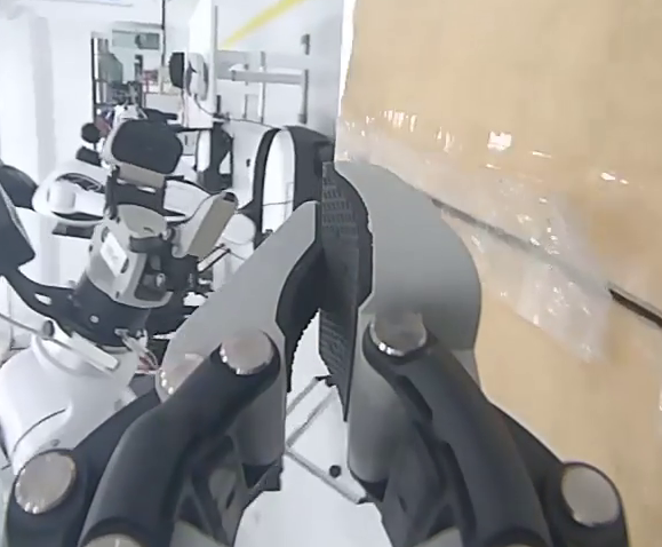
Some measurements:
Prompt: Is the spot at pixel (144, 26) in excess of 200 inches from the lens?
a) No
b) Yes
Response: b)

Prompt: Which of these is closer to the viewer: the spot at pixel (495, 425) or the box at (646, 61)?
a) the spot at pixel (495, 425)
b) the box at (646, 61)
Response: a)

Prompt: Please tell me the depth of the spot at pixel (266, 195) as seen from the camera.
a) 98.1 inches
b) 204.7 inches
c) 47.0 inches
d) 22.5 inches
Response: a)

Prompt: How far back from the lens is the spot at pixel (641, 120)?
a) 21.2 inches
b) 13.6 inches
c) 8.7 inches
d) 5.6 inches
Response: d)

